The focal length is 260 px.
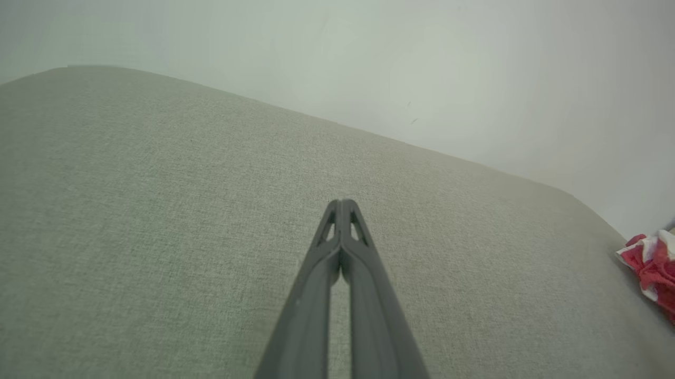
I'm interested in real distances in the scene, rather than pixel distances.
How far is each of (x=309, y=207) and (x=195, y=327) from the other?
0.383 ft

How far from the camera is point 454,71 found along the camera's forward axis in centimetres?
54.0

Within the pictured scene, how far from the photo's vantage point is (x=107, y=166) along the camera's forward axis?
0.637 ft

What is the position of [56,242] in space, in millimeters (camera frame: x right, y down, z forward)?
(-162, 35, 141)

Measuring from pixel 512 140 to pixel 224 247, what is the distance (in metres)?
0.72

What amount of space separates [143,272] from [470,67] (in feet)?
2.06

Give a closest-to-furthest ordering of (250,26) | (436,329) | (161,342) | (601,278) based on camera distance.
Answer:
1. (161,342)
2. (436,329)
3. (601,278)
4. (250,26)

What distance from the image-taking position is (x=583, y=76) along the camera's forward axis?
564mm

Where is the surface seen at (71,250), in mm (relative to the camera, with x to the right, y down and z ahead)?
(-152, 39, 141)

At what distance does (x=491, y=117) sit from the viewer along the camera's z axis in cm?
60.8

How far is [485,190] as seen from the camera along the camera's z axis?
37.3 centimetres

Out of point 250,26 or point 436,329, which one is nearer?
point 436,329

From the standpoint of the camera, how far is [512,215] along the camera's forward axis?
337 millimetres

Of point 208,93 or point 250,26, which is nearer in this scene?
point 208,93

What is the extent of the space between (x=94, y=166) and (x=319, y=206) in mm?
177

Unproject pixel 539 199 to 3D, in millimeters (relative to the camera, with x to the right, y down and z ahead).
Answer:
(346, 29, 431)

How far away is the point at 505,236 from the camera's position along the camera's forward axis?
11.43 inches

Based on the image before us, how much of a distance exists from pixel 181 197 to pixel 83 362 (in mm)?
110

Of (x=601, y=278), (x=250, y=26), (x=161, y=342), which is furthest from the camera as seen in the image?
(x=250, y=26)

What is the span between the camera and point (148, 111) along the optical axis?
0.27m

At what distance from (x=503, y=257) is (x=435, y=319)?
4.95 inches

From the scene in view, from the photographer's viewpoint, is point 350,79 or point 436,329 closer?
point 436,329

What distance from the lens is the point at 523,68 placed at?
545mm
